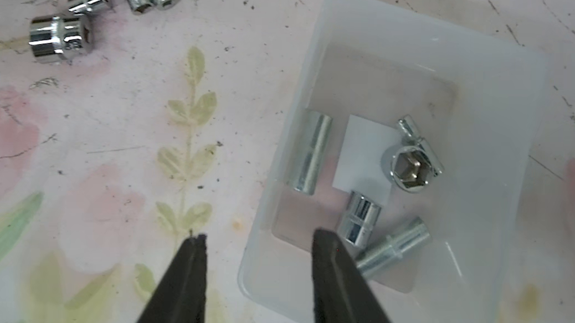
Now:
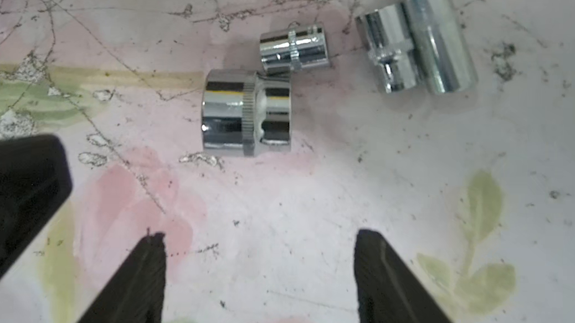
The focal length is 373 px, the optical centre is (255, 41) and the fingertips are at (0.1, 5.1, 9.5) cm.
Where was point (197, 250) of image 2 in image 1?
[42, 141]
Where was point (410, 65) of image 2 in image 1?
out of view
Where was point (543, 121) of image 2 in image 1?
[216, 14]
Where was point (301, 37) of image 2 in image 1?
out of view
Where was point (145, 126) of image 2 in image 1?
[7, 72]
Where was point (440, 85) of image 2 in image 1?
[160, 2]
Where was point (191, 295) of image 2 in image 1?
[40, 173]
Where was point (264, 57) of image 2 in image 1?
[69, 7]
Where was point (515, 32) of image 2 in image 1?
out of view
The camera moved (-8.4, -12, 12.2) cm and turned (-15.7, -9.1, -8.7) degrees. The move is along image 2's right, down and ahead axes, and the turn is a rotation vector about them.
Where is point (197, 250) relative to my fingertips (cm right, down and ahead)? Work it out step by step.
Match in image 1: (42, 141)
Lens distortion: small
Without the rotation = (42, 141) rotated by (15.7, 9.1, 8.7) degrees = (114, 8)
Shift in y = 8 - 250 = -242 px
Pixels from centre = 8 - 41 = -33 px
Depth = (focal length * move down - pixels from centre * move ahead) / shift = (373 * (-12) - (-33) * 12.2) / (-242) = (-4476 - (-402.6)) / (-242) = -4073.4 / (-242) = 16.8 cm
Right of the camera ~ -2.6 cm
Down from the camera ~ 8.7 cm
Offset = (right, down, depth) - fingertips = (-2.6, 8.7, 16.8) - (0.1, 5.1, 9.5) = (-2.7, 3.6, 7.3) cm
Between the fingers? no
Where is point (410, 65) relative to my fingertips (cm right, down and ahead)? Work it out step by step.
Match in image 1: out of view, so can't triangulate
Depth by eye ~ 13.4 cm
Right of the camera = (x - centre x) * depth / focal length = (410 - 255) * 13.4 / 373 = 5.6 cm
Down from the camera = (y - centre y) * depth / focal length = (65 - 41) * 13.4 / 373 = 0.9 cm
Offset = (right, down, depth) - fingertips = (5.6, 0.9, 13.4) - (0.1, 5.1, 9.5) = (5.5, -4.2, 3.9) cm
Between the fingers? no
